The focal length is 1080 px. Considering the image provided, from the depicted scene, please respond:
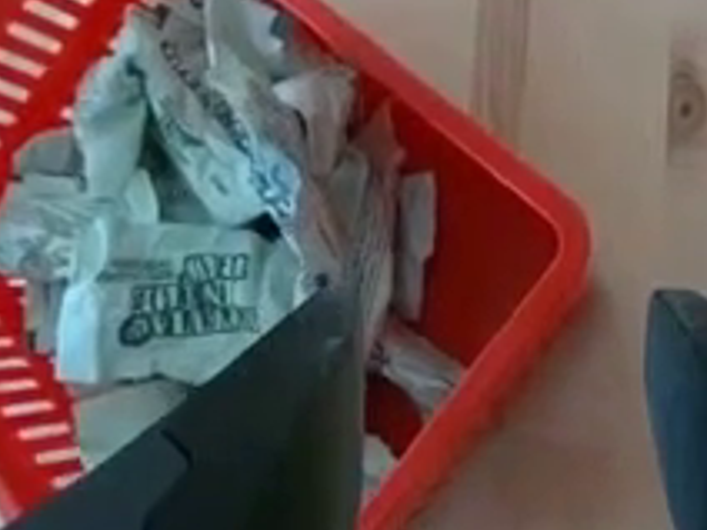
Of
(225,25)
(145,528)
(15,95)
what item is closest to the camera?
(145,528)

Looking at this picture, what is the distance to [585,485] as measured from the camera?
214 mm

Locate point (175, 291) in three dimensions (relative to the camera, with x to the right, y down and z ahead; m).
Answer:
(-0.035, 0.005, 0.218)

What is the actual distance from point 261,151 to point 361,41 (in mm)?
26

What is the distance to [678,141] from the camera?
0.211 metres

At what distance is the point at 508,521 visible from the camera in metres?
0.222

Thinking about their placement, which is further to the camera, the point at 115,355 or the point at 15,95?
the point at 15,95

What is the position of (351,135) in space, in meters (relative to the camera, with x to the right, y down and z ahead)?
(0.000, -0.026, 0.212)

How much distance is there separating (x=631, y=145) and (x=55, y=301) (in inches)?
5.17

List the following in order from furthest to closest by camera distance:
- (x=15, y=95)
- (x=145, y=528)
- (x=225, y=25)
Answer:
(x=15, y=95), (x=225, y=25), (x=145, y=528)

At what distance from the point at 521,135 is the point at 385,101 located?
0.033 m

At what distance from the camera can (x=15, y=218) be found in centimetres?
25.3

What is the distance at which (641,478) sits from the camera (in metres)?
0.209

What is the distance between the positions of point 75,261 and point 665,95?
124 millimetres

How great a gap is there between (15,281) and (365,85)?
0.109m

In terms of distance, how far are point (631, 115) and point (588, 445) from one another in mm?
67

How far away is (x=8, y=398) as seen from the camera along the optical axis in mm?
234

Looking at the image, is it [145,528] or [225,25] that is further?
[225,25]

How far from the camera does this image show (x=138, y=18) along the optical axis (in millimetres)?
239

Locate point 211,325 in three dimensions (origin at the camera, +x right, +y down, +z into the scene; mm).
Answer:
(-28, 11, 219)

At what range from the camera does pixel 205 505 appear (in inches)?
2.59

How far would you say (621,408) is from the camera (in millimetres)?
212

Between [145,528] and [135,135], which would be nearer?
[145,528]
